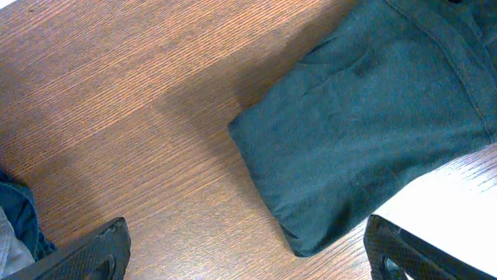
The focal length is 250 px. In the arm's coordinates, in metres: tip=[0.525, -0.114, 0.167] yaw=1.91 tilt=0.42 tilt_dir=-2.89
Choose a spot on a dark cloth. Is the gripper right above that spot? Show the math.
Dark cloth: pixel (16, 194)
Spot straight below the gripper: (241, 165)
Error right in the picture ≈ -0.216 m
Error up in the picture ≈ -0.026 m
Picture right, in the arm's axes = (cos(yaw), sin(yaw)) = (cos(1.91), sin(1.91)) = (-0.333, 0.943)
Picture up, in the arm's axes = (-sin(yaw), cos(yaw)) = (-0.943, -0.333)
Move = error right × picture right + error up × picture up = -0.216 × (-0.333, 0.943) + (-0.026) × (-0.943, -0.333) = (0.096, -0.195) m
New position = tip + move = (0.525, -0.114) + (0.096, -0.195) = (0.621, -0.309) m
Distance to move = √(0.096² + (-0.195)²) = 0.217 m
Lined up (within 0.02 m)? 0.217 ≥ 0.02, so no
